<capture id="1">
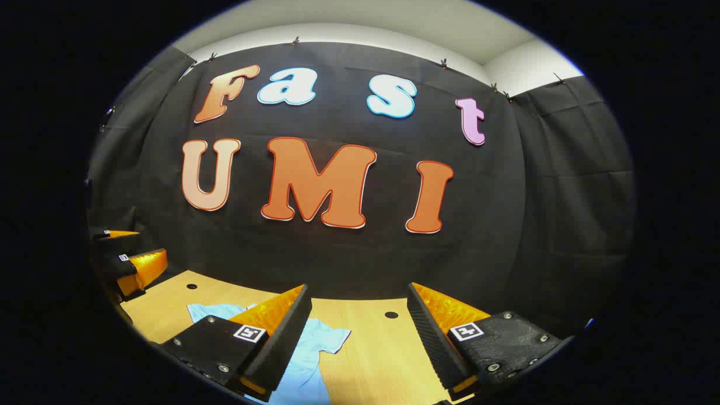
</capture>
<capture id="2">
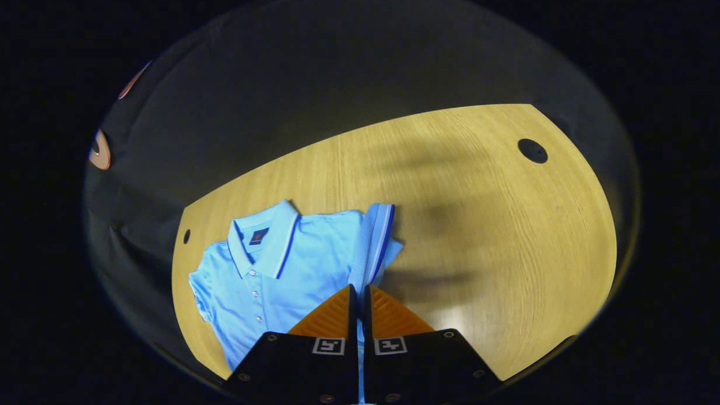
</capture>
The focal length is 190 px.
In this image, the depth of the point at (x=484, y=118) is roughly 24.1 centimetres.
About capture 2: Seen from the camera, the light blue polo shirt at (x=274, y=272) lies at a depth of 21.9 centimetres.
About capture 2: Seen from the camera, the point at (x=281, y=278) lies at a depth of 21.4 centimetres.
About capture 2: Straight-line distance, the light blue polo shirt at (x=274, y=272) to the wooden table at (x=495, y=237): 27.8 centimetres.
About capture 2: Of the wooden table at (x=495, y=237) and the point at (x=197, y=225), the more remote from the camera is the point at (x=197, y=225).
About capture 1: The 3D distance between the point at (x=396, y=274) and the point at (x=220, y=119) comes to 100.8 centimetres.
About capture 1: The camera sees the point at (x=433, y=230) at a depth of 68.4 centimetres.
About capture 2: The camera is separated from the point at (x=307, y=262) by 21.1 centimetres.
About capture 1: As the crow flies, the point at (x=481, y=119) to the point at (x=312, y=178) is 82.6 centimetres.
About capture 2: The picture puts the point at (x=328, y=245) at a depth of 21.2 centimetres.
